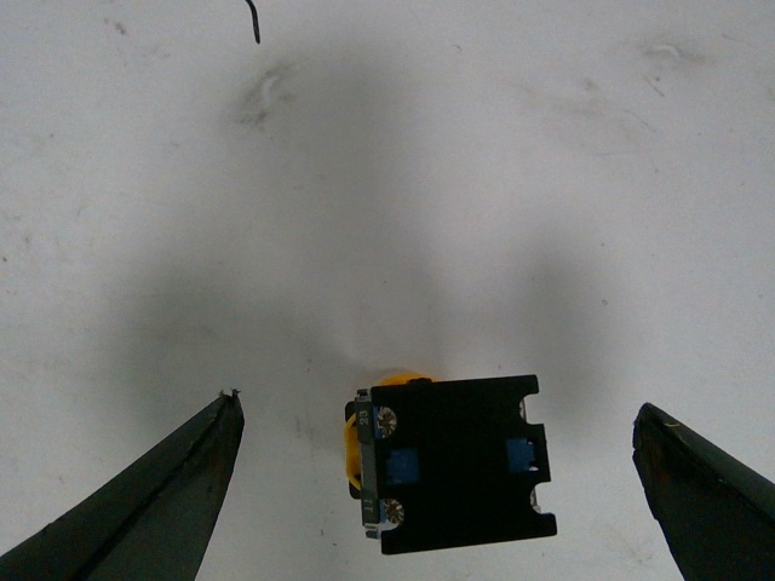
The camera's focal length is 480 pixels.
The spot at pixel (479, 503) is 0.071 m above the work surface.
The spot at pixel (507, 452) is 0.071 m above the work surface.
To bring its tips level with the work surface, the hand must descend 0.060 m.
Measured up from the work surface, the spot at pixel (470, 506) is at 0.071 m.
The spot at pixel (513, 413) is 0.071 m above the work surface.
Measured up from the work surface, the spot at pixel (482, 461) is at 0.071 m.
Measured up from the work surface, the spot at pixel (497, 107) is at 0.000 m.
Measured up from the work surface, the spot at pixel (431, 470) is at 0.071 m.
